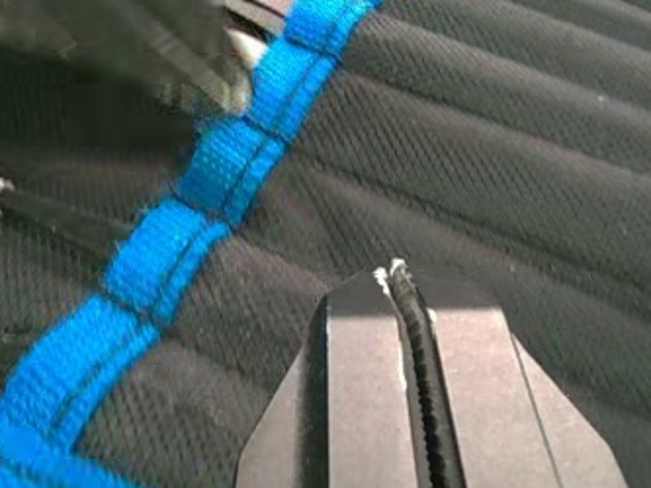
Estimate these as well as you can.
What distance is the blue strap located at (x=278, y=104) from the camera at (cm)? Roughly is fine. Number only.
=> 13
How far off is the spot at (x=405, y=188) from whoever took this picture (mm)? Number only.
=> 121
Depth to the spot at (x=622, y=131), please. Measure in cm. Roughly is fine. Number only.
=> 13
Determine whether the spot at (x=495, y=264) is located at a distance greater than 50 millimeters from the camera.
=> Yes.
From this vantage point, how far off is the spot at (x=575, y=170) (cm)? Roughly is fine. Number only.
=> 12
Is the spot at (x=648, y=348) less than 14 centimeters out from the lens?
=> Yes.
